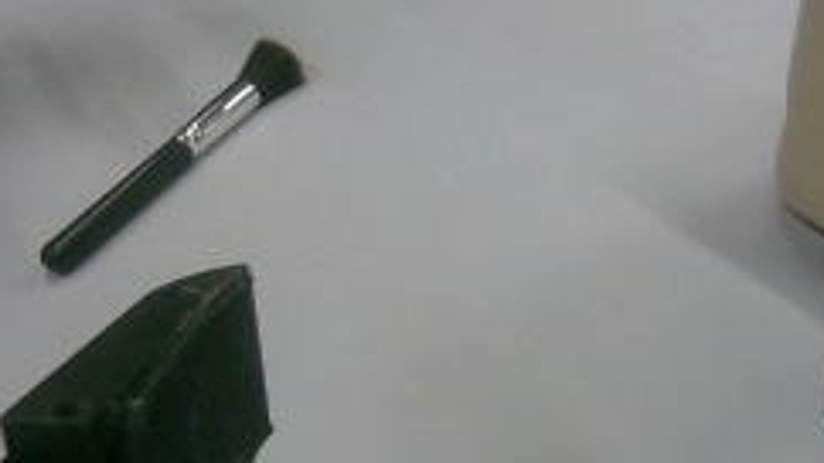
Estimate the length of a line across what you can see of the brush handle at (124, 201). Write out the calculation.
Actual span ≈ 7.4 cm
Edges: (48, 267), (188, 147)
Span in pixels = √((188 - 48)² + (267 - 147)²) = 184 px
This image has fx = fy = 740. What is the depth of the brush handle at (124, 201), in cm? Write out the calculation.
Distance from the camera = focal length × actual span / span in pixels = 740 × 7.4 / 184 = 29.8 cm
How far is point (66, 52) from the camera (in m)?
0.407
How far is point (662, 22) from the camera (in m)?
0.352
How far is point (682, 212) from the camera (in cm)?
25.4
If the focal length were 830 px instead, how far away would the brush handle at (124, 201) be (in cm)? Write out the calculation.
Distance from the camera = focal length × actual span / span in pixels = 830 × 7.4 / 184 = 33.4 cm
